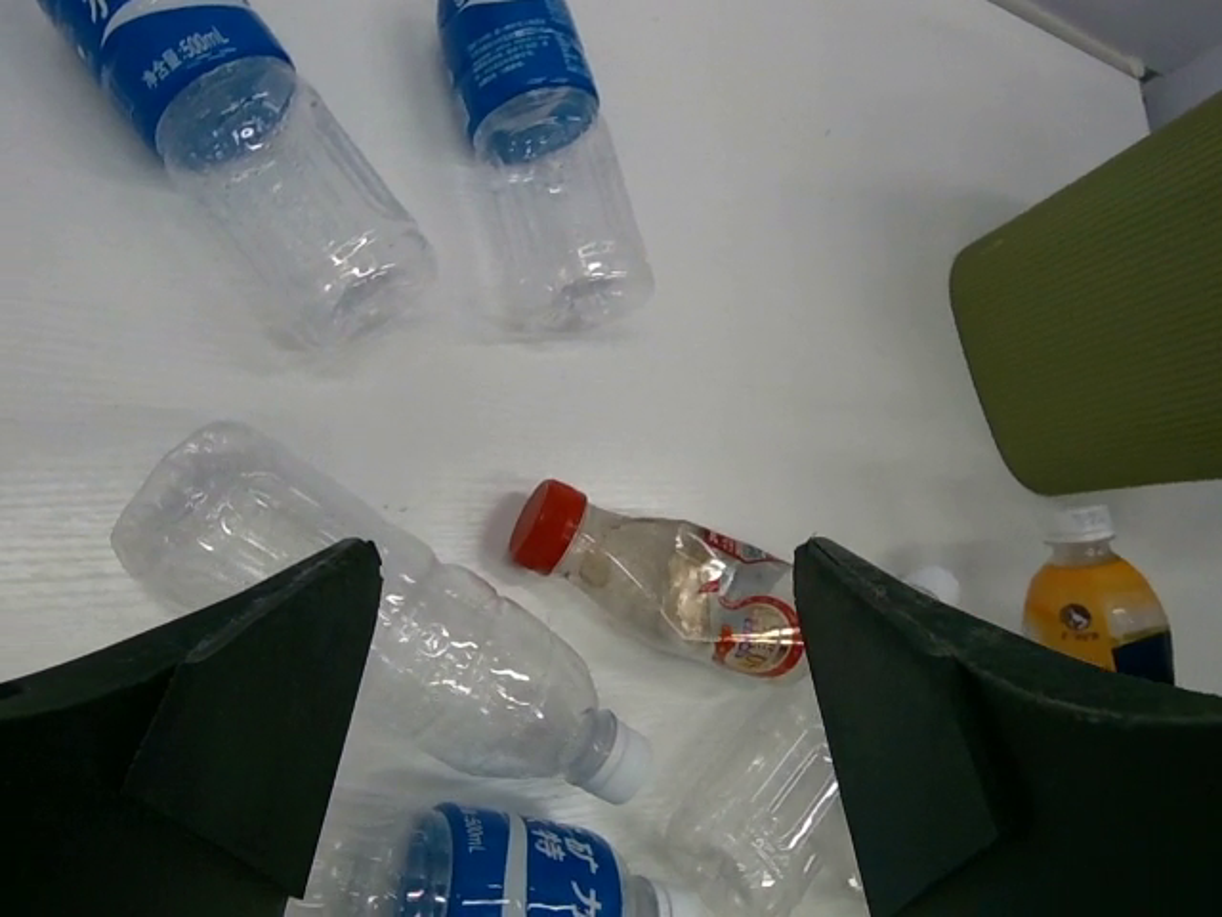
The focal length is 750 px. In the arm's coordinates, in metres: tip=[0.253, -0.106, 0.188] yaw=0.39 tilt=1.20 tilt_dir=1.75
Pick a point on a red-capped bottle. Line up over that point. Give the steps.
Red-capped bottle: pixel (659, 577)
Spot straight below the gripper: (421, 601)
Offset right in the picture ≈ 0.109 m
Offset up in the picture ≈ 0.015 m
Picture right, in the arm's axes = (cos(yaw), sin(yaw)) = (cos(0.39), sin(0.39)) = (0.925, 0.380)
Picture up, in the arm's axes = (-sin(yaw), cos(yaw)) = (-0.380, 0.925)
Move = offset right * picture right + offset up * picture up = 0.109 * (0.925, 0.380) + 0.015 * (-0.380, 0.925) = (0.095, 0.055) m
Goal = tip + move = (0.253, -0.106) + (0.095, 0.055) = (0.348, -0.051) m
Length of the move = sqrt(0.095^2 + 0.055^2) = 0.110 m
Lined up before moving (within 0.02 m)? 0.110 >= 0.02, so no
